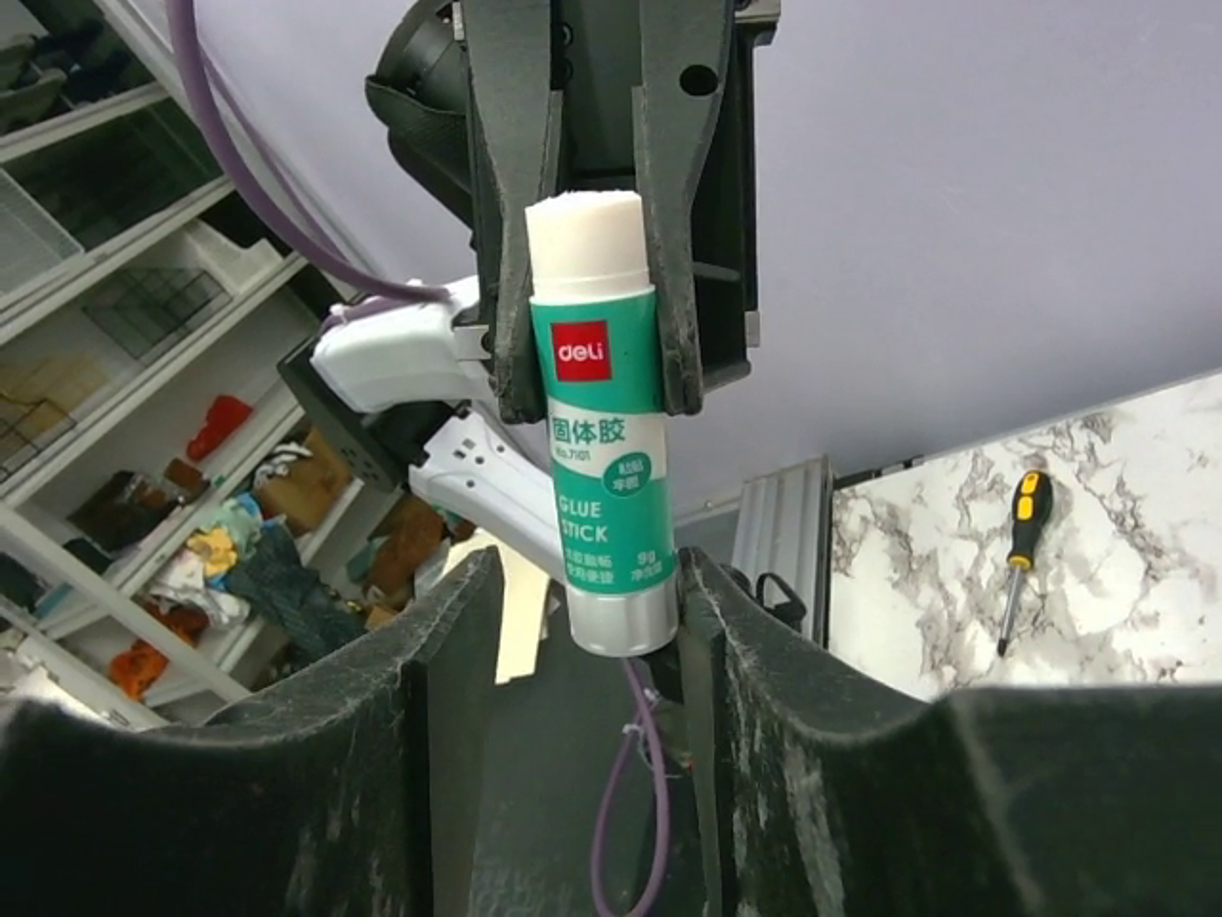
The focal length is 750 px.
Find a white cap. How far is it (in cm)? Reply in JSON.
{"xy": [583, 234], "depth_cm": 10.4}
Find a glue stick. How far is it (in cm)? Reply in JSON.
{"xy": [596, 300], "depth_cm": 10.6}
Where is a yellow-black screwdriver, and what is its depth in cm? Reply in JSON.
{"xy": [1033, 495], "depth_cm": 55.7}
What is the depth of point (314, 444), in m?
2.340
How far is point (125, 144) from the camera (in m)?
2.166
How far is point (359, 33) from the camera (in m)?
0.604
